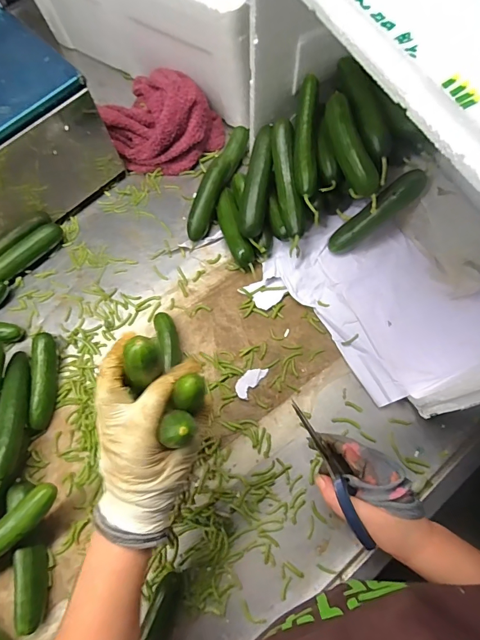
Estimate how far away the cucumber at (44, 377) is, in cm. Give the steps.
Opposite edges: (45, 332), (41, 432)
Actual size ≈ 12.5 cm
Size in the image = √((45 - 41)² + (432 - 332)²) = 100 px
Focal length ≈ 380 px
Depth = focal length · actual size / size in the image = 380 · 12.5 / 100 = 47.5 cm
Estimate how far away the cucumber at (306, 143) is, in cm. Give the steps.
Opposite edges: (306, 75), (306, 196)
Actual size ≈ 15.1 cm
Size in the image = 196 - 75 = 121 px
Depth = focal length · actual size / size in the image = 380 · 15.1 / 121 = 47.4 cm
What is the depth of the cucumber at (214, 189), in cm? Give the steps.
Opposite edges: (242, 126), (189, 239)
Actual size ≈ 18.4 cm
Size in the image = √((242 - 189)² + (239 - 126)²) = 125 px
Depth = focal length · actual size / size in the image = 380 · 18.4 / 125 = 55.9 cm
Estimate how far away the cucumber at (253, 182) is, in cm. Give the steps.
Opposite edges: (264, 126), (248, 238)
Actual size ≈ 15.3 cm
Size in the image = √((264 - 248)² + (238 - 126)²) = 113 px
Depth = focal length · actual size / size in the image = 380 · 15.3 / 113 = 51.5 cm
